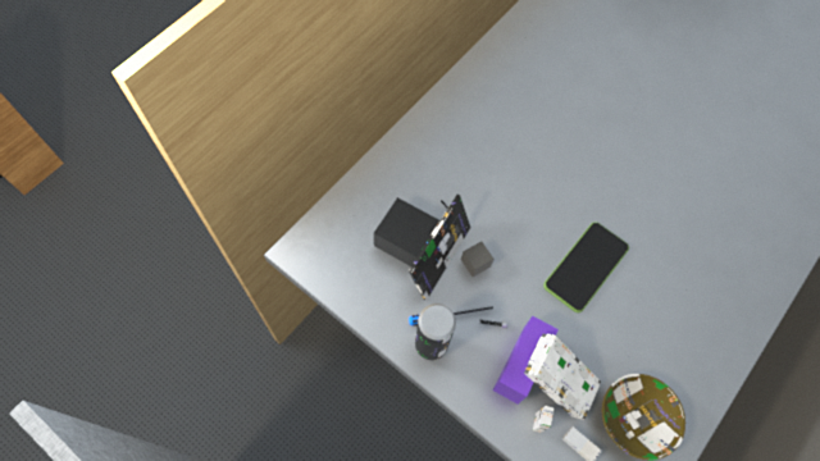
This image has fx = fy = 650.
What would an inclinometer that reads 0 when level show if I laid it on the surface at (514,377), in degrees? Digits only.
0
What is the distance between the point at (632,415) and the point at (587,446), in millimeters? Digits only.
93
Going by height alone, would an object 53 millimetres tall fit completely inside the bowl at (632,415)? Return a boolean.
False
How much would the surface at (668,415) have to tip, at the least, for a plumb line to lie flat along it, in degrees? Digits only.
48
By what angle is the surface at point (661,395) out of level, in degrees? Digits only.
45
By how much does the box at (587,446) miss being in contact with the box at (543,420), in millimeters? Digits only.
33
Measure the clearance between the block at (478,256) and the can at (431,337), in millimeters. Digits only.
107
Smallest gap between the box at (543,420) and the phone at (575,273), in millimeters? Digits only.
176
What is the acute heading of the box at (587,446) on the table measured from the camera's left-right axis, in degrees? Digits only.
41
